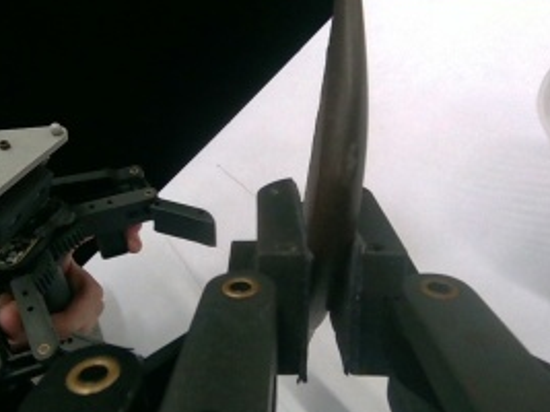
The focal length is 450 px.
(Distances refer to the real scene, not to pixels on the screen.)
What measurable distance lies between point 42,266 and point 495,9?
0.41m

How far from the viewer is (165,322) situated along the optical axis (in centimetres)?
39.7

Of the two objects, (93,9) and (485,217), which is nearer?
(485,217)

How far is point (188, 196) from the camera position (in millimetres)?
496

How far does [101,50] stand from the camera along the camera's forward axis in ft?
3.24

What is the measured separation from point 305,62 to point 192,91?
2.228ft

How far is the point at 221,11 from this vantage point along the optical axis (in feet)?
3.62

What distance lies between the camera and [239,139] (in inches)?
19.96

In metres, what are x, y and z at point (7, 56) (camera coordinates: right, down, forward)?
(-0.546, -0.305, 0.892)

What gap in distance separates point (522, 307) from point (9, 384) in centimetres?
25.8

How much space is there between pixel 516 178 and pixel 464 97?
0.09m

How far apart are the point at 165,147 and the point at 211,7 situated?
1.207ft

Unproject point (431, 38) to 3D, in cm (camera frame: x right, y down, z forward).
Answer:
(14.9, -16.0, 42.3)

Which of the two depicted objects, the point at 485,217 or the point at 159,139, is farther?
the point at 159,139

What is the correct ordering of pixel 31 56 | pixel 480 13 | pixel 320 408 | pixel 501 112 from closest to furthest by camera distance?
pixel 320 408, pixel 501 112, pixel 480 13, pixel 31 56

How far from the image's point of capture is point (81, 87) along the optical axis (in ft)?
3.26

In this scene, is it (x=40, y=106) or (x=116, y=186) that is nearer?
(x=116, y=186)

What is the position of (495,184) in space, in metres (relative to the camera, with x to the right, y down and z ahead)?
(0.146, -0.015, 0.298)

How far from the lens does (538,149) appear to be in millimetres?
294

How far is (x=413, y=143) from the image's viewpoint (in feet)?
1.18

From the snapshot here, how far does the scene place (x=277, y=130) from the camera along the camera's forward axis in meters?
0.47

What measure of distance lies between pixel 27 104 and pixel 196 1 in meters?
0.45

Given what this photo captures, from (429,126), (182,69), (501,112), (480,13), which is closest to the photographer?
(501,112)
